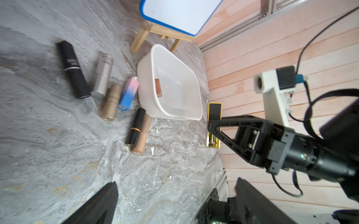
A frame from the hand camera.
How far across, left or right, is the storage box at pixel (147, 96) from the jaws? No need to be exact.
Answer: 59 mm left
What depth would a depth sensor at the camera report for the storage box at pixel (147, 96)? No need to be exact.
Answer: 261 mm
